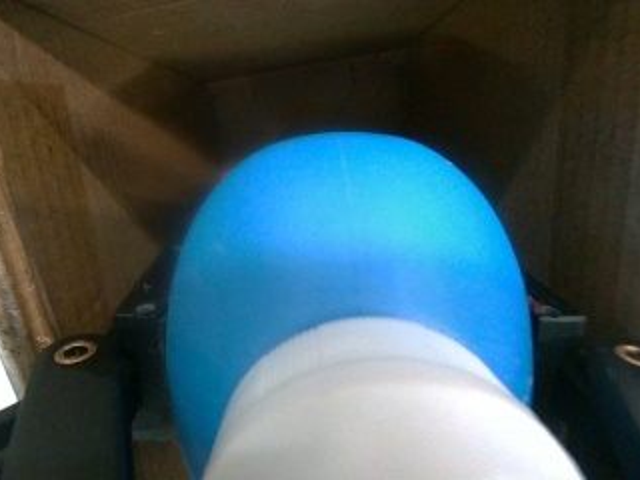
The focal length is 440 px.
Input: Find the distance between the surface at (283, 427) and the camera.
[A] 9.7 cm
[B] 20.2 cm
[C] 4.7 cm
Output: C
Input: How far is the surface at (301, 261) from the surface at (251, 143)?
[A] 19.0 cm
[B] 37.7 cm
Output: A
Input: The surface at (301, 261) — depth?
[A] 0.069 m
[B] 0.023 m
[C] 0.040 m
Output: A
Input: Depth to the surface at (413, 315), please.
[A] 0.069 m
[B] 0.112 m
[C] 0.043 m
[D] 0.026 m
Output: A
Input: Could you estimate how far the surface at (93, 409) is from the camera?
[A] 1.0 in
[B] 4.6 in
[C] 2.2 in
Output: C
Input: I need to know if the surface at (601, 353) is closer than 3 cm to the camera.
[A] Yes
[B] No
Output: B
